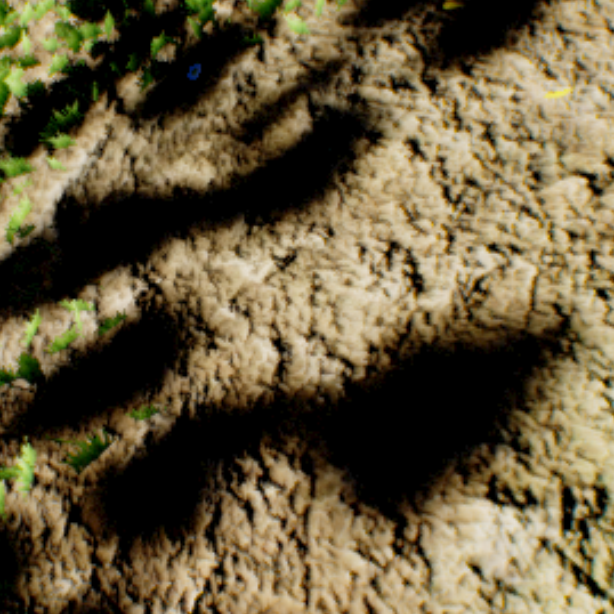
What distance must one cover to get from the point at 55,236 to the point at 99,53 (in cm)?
75

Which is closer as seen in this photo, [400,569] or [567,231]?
[400,569]

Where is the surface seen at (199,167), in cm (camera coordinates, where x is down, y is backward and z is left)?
(-37, -192, 29)

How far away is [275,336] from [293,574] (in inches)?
18.8

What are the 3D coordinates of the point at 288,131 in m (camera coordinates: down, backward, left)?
(-0.45, -1.85, 0.06)

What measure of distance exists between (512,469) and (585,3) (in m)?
1.01

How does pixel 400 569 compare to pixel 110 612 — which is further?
pixel 110 612

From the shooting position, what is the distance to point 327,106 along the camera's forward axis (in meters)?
1.83

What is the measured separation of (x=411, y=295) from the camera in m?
1.48

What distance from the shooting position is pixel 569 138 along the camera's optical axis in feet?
4.95

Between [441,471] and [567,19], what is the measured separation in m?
1.01

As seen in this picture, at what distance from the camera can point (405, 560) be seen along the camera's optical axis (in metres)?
1.23

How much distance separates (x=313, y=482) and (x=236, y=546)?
0.18 meters

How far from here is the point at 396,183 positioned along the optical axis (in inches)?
64.4

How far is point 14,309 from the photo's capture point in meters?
1.89

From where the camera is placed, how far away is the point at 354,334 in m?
1.48

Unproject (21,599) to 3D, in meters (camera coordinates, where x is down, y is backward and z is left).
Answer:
(0.59, -1.42, 0.58)

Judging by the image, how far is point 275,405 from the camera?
4.81 feet

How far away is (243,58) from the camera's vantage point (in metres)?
2.06

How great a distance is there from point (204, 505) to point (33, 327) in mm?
725
